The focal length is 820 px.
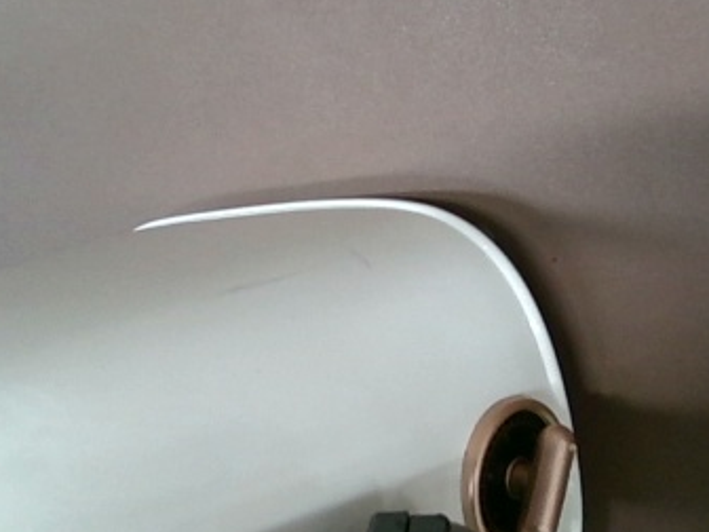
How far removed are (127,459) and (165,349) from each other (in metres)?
0.02

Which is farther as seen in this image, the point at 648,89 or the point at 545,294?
the point at 545,294

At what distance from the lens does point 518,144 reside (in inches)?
8.45

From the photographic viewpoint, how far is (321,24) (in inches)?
10.16

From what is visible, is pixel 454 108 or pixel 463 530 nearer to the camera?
pixel 463 530

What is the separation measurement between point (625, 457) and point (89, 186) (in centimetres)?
28.4

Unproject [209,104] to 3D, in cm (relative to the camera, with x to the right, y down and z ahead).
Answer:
(-5.2, -6.0, 31.3)

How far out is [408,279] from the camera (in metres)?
0.20

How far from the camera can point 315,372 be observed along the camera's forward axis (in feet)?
0.55

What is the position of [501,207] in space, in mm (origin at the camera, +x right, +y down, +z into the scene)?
(41, -16, 223)

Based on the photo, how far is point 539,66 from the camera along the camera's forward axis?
8.02 inches

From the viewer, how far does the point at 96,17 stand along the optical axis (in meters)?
0.36

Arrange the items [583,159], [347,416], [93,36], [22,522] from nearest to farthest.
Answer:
[22,522] → [347,416] → [583,159] → [93,36]

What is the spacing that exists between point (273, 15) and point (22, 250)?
0.873ft

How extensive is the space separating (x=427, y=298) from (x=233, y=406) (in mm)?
57

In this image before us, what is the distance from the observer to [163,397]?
15.3cm

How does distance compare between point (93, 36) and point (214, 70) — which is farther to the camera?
point (93, 36)

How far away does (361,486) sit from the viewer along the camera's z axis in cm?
16.2

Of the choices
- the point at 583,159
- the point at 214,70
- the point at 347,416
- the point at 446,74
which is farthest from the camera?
the point at 214,70

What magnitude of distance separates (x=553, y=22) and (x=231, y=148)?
0.15 m

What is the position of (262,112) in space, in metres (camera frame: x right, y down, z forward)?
(-0.031, -0.053, 0.291)

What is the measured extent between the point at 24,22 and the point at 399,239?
0.27m

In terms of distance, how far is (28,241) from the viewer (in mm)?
466
